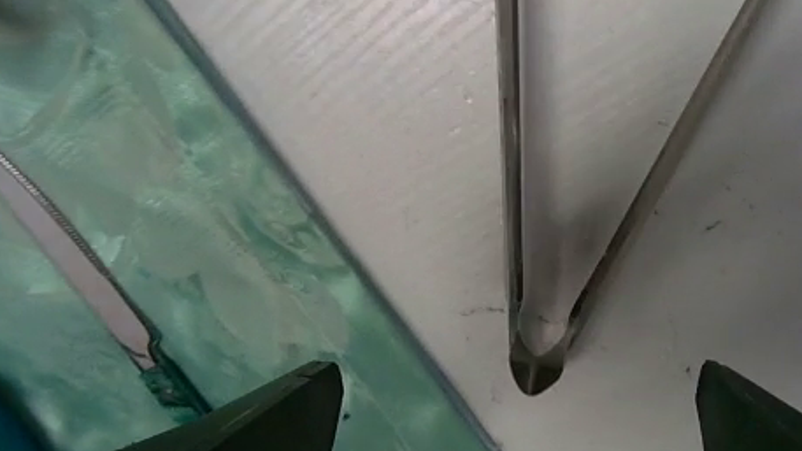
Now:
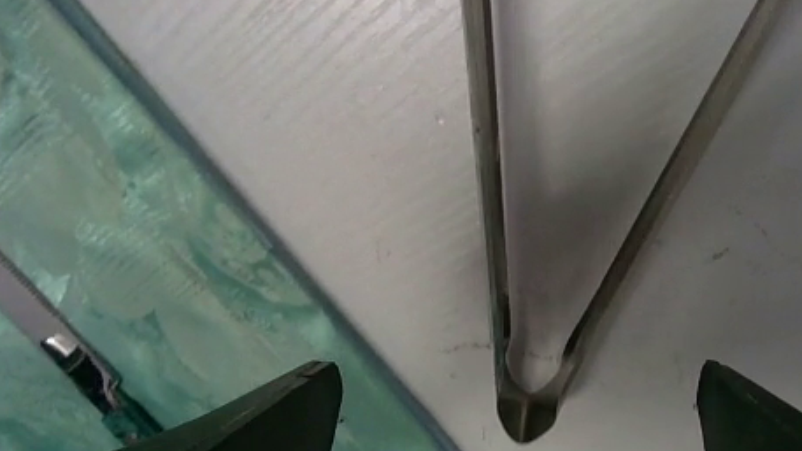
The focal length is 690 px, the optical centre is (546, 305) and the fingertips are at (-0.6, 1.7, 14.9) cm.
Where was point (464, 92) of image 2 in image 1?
[492, 73]
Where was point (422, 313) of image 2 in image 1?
[443, 277]
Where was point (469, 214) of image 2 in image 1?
[491, 185]
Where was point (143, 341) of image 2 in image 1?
[185, 300]
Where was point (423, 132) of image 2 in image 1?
[453, 110]
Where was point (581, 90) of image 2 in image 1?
[593, 75]
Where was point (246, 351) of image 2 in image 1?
[280, 312]
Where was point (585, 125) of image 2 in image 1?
[596, 106]
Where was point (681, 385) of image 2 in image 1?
[676, 350]
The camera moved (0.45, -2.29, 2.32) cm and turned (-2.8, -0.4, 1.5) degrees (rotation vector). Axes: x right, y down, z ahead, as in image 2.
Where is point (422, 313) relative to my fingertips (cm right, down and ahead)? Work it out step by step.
Match in image 1: (443, 277)
Lens distortion: small
Without the rotation = (443, 277) rotated by (2.8, 0.4, -1.5) degrees = (446, 246)
Disparity in y = 246 − 313 = -67 px
Pixels from centre = 246 − 305 = -59 px
Depth = (focal length × move down − pixels from centre × move ahead) ÷ disparity = (690 × (-2.29) − (-59) × 2.32) ÷ (-67) = (-1580.1 − (-136.88)) ÷ (-67) = -1443.22 ÷ (-67) = 21.5 cm
Right of the camera = (x − centre x) × depth ÷ focal length = (422 − 546) × 21.5 ÷ 690 = -3.9 cm
Down from the camera = (y − centre y) × depth ÷ focal length = (313 − 305) × 21.5 ÷ 690 = 0.2 cm
Offset = (right, down, depth) − fingertips = (-3.9, 0.2, 21.5) − (-0.6, 1.7, 14.9) = (-3.3, -1.5, 6.6) cm
If I closed now, would that point be between the fingertips? no
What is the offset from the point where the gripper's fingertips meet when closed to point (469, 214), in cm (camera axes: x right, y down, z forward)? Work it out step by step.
Match in image 1: (491, 185)
Lens distortion: small
Without the rotation = (491, 185) rotated by (2.8, 0.4, -1.5) degrees = (492, 151)
Disparity in y = 151 − 214 = -63 px
Pixels from centre = 151 − 305 = -154 px
Depth = (focal length × move down − pixels from centre × move ahead) ÷ disparity = (690 × (-2.29) − (-154) × 2.32) ÷ (-63) = (-1580.1 − (-357.28)) ÷ (-63) = -1222.82 ÷ (-63) = 19.4 cm
Right of the camera = (x − centre x) × depth ÷ focal length = (469 − 546) × 19.4 ÷ 690 = -2.2 cm
Down from the camera = (y − centre y) × depth ÷ focal length = (214 − 305) × 19.4 ÷ 690 = -2.6 cm
Offset = (right, down, depth) − fingertips = (-2.2, -2.6, 19.4) − (-0.6, 1.7, 14.9) = (-1.6, -4.3, 4.5) cm
If I closed now, would that point be between the fingertips? no
